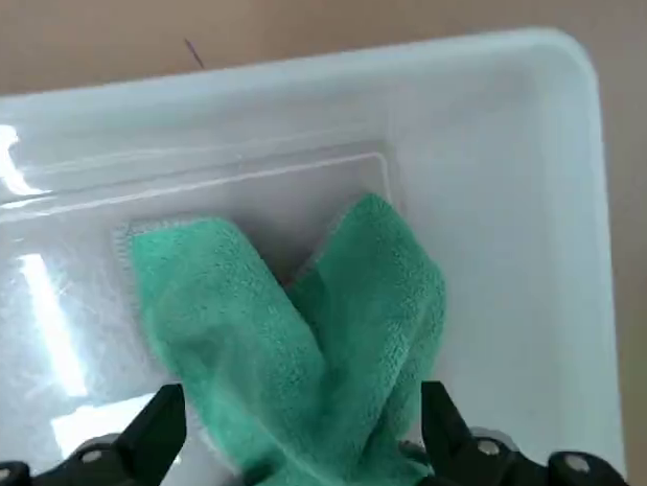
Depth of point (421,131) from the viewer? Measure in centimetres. 19.2 cm
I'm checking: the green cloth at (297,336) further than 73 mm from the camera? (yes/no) Yes
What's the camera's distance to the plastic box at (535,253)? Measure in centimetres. 21.5 cm
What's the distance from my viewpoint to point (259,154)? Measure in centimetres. 17.8 cm
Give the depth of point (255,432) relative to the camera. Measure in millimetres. 153 mm
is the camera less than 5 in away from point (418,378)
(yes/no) No
